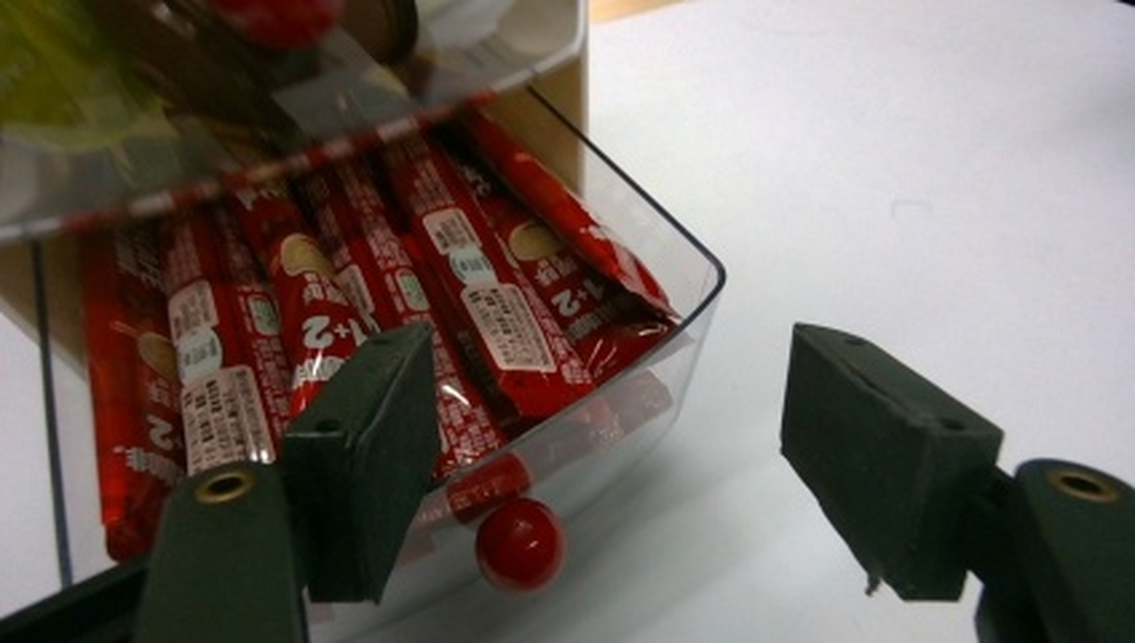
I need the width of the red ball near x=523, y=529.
0.7 inches
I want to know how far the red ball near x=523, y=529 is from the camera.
4.5 inches
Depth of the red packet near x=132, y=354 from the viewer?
4.6 inches
